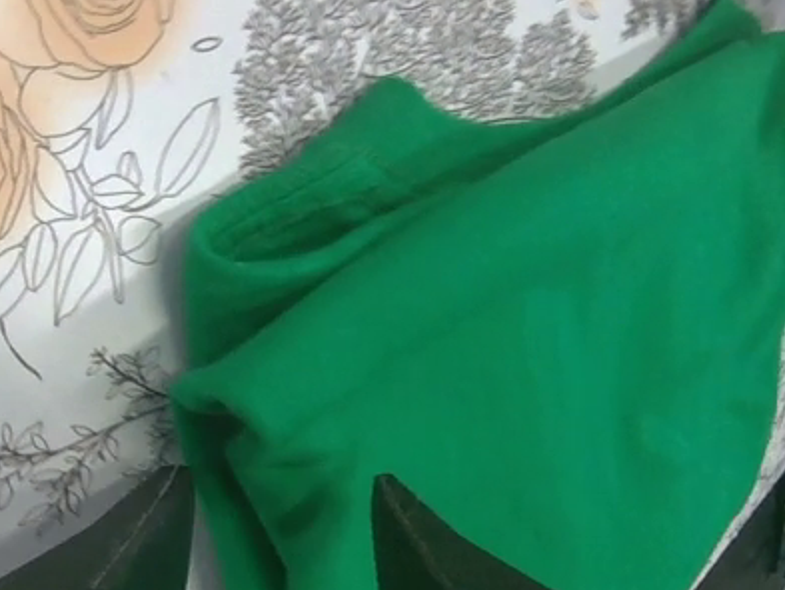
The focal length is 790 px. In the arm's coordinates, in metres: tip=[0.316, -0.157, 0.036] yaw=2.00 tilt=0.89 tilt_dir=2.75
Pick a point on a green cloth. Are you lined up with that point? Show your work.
Green cloth: at (518, 319)
Going straight down, the gripper lands at: (251, 474)
Gap right in the picture ≈ 0.086 m
Gap up in the picture ≈ 0.019 m
Picture right, in the arm's axes = (cos(yaw), sin(yaw)) = (cos(2.00), sin(2.00)) = (-0.416, 0.909)
Picture up, in the arm's axes = (-sin(yaw), cos(yaw)) = (-0.909, -0.416)
Move = gap right × picture right + gap up × picture up = 0.086 × (-0.416, 0.909) + 0.019 × (-0.909, -0.416) = (-0.053, 0.070) m
Goal = tip + move = (0.316, -0.157) + (-0.053, 0.070) = (0.263, -0.087) m
Length of the move = √((-0.053)² + 0.070²) = 0.088 m
Lined up (within 0.02 m)? 0.088 ≥ 0.02, so no
